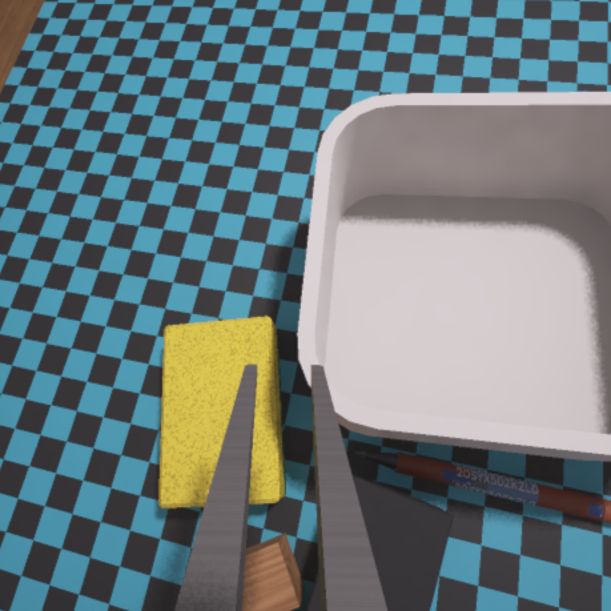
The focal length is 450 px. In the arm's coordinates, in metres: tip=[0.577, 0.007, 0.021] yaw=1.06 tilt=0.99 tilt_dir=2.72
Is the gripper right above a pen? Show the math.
Pen: at (505, 487)
Going straight down, the gripper lands at: (313, 405)
Error right in the image ≈ 0.091 m
Error up in the image ≈ -0.040 m
Image right, in the arm's axes = (cos(yaw), sin(yaw)) = (cos(1.06), sin(1.06)) = (0.489, 0.872)
Image up, in the arm's axes = (-sin(yaw), cos(yaw)) = (-0.872, 0.489)
Move = error right * image right + error up * image up = 0.091 * (0.489, 0.872) + (-0.040) * (-0.872, 0.489) = (0.079, 0.060) m
Target = tip + move = (0.577, 0.007) + (0.079, 0.060) = (0.656, 0.067) m
Length of the move = sqrt(0.079^2 + 0.060^2) = 0.099 m
Lined up (within 0.02 m)? 0.099 >= 0.02, so no
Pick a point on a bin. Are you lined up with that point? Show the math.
Bin: at (515, 273)
Going straight down, the gripper lands at: (313, 405)
Error right in the image ≈ 0.113 m
Error up in the image ≈ 0.072 m
Image right, in the arm's axes = (cos(yaw), sin(yaw)) = (cos(1.06), sin(1.06)) = (0.489, 0.872)
Image up, in the arm's axes = (-sin(yaw), cos(yaw)) = (-0.872, 0.489)
Move = error right * image right + error up * image up = 0.113 * (0.489, 0.872) + 0.072 * (-0.872, 0.489) = (-0.008, 0.134) m
Target = tip + move = (0.577, 0.007) + (-0.008, 0.134) = (0.569, 0.141) m
Length of the move = sqrt((-0.008)^2 + 0.134^2) = 0.134 m
Lined up (within 0.02 m)? 0.134 >= 0.02, so no
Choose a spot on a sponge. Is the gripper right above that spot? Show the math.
Sponge: at (208, 402)
Going straight down, the gripper lands at: (313, 405)
Error right in the image ≈ -0.051 m
Error up in the image ≈ -0.001 m
Image right, in the arm's axes = (cos(yaw), sin(yaw)) = (cos(1.06), sin(1.06)) = (0.489, 0.872)
Image up, in the arm's axes = (-sin(yaw), cos(yaw)) = (-0.872, 0.489)
Move = error right * image right + error up * image up = -0.051 * (0.489, 0.872) + (-0.001) * (-0.872, 0.489) = (-0.024, -0.045) m
Target = tip + move = (0.577, 0.007) + (-0.024, -0.045) = (0.553, -0.038) m
Length of the move = sqrt((-0.024)^2 + (-0.045)^2) = 0.051 m
Lined up (within 0.02 m)? 0.051 >= 0.02, so no
